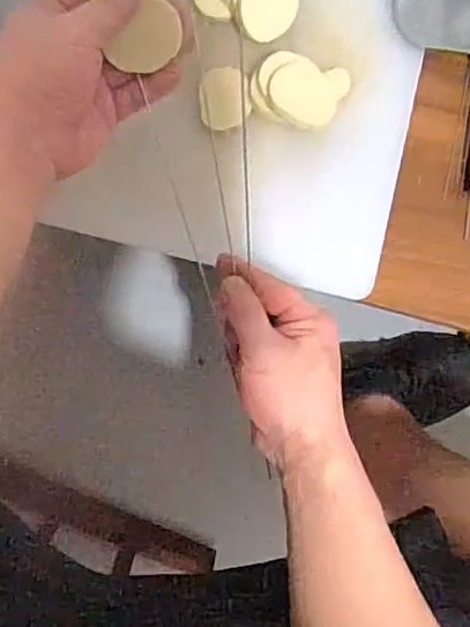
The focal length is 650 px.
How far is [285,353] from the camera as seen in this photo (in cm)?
39.2

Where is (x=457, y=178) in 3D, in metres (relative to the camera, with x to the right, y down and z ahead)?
(0.170, -0.103, 0.515)

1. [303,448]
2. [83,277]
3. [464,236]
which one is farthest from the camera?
[83,277]

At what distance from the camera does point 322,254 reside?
19.98 inches

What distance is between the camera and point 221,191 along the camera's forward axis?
52.1cm

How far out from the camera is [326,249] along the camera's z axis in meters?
0.507

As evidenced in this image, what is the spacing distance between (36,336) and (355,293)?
39.4cm

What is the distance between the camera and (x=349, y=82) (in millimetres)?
497

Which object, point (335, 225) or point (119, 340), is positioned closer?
point (335, 225)

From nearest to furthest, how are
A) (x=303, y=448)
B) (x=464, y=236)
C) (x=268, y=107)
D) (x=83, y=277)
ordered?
(x=303, y=448), (x=268, y=107), (x=464, y=236), (x=83, y=277)

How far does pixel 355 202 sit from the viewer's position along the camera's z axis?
50.1cm

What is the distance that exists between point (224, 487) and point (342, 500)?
0.426 metres

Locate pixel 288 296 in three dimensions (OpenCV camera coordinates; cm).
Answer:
(3.4, -1.0, 42.3)

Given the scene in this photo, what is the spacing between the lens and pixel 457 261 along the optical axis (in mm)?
520

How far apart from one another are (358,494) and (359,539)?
0.025 m

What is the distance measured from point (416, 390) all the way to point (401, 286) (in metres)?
0.253

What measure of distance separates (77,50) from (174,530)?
581mm

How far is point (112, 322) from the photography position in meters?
0.767

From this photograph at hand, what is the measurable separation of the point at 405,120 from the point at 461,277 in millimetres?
128

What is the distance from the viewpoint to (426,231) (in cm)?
52.2

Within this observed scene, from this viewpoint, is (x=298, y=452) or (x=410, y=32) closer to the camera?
(x=298, y=452)

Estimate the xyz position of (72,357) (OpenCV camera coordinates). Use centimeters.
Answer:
(-19.2, 5.2, 75.1)

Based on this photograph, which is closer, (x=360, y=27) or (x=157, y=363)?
(x=360, y=27)
